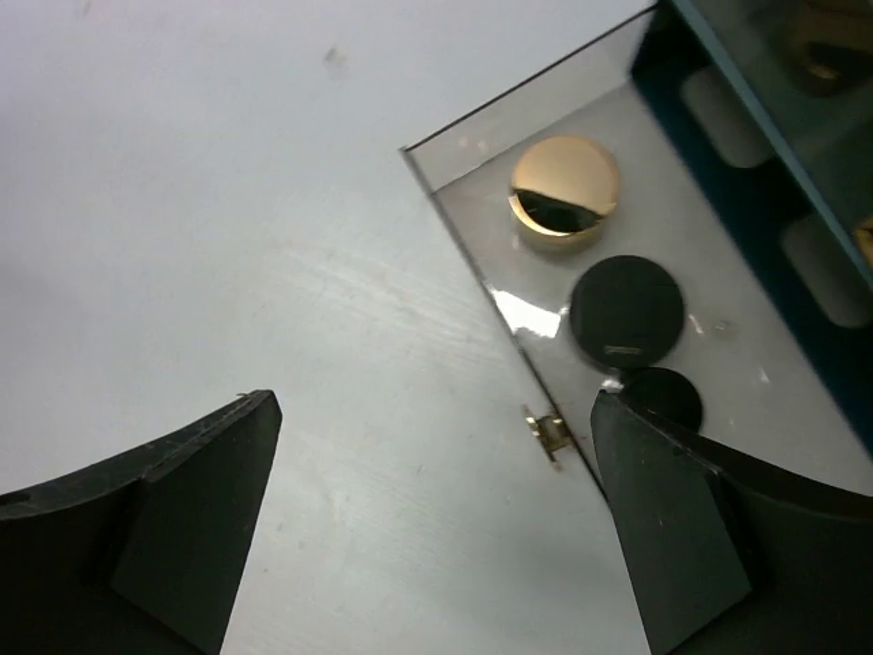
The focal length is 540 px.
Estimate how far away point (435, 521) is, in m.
0.317
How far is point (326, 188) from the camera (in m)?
0.347
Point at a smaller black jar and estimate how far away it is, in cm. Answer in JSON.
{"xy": [666, 395], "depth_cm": 27.8}
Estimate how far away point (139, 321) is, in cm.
35.1
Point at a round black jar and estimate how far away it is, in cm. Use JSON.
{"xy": [626, 310], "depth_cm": 28.6}
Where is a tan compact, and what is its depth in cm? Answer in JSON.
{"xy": [564, 183], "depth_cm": 27.9}
